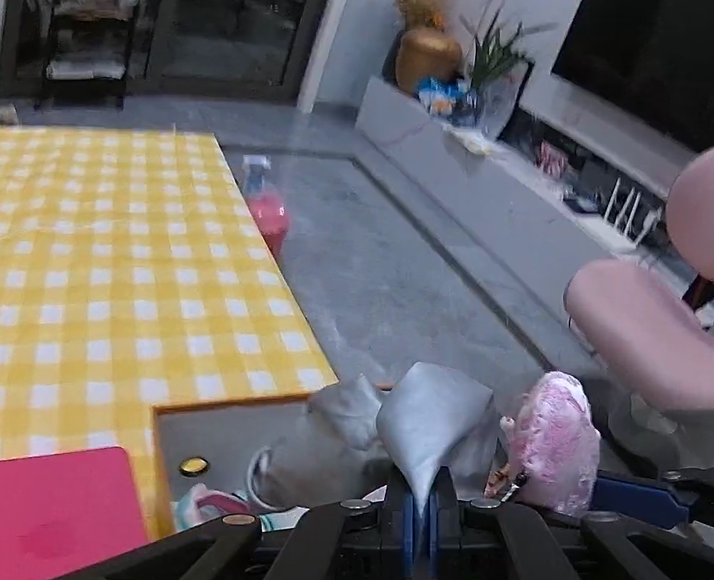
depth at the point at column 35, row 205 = 0.7 m
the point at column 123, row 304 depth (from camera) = 0.6 m
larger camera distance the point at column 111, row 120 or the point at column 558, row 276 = the point at column 111, row 120
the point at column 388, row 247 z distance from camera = 1.7 m
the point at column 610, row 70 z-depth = 1.6 m
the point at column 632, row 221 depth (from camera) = 1.6 m
